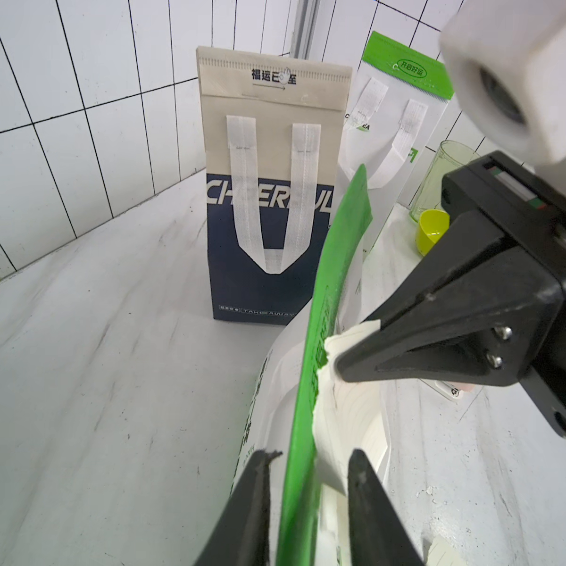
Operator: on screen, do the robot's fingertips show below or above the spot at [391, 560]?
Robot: Above
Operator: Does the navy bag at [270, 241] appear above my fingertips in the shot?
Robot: Yes
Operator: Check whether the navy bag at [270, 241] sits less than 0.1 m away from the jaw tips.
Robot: No
